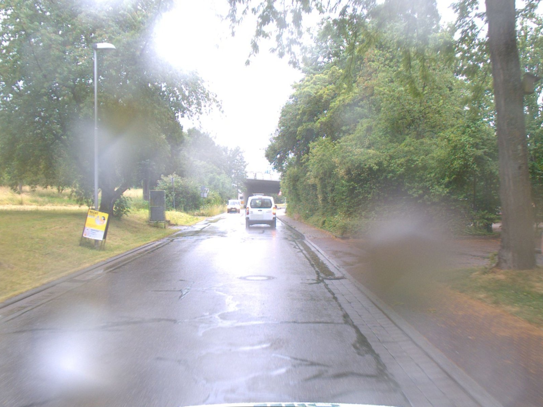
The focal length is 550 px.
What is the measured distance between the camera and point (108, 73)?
2161 centimetres

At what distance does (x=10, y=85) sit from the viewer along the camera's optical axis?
24.3 meters

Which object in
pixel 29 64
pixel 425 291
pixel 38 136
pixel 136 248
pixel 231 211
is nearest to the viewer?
pixel 425 291

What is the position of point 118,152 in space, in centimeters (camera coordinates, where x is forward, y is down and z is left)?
(2941, -262, 823)

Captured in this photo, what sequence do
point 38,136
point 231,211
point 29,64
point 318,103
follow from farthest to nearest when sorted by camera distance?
point 231,211, point 318,103, point 38,136, point 29,64

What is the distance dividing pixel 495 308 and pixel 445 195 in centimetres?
1392

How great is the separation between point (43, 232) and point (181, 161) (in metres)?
53.7

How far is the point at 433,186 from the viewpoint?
21.4m

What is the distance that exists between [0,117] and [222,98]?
995 cm

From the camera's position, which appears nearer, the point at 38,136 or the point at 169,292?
the point at 169,292

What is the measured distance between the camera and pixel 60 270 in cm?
1251

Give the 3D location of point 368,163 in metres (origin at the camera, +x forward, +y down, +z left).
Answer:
(21.70, -1.52, -3.83)

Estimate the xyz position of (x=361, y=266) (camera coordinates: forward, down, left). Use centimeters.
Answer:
(1271, 140, -209)

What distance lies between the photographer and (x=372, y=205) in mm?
22573

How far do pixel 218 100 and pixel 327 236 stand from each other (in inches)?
352

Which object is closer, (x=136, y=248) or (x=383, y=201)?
(x=136, y=248)

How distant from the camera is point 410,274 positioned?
11.0 meters

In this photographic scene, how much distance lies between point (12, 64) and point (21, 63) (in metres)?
2.52

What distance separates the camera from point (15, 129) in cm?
2232

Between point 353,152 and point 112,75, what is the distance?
10.3 m

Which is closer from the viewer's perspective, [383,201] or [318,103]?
[383,201]

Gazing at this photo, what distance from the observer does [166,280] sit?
1048cm

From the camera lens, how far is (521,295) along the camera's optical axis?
7855 mm
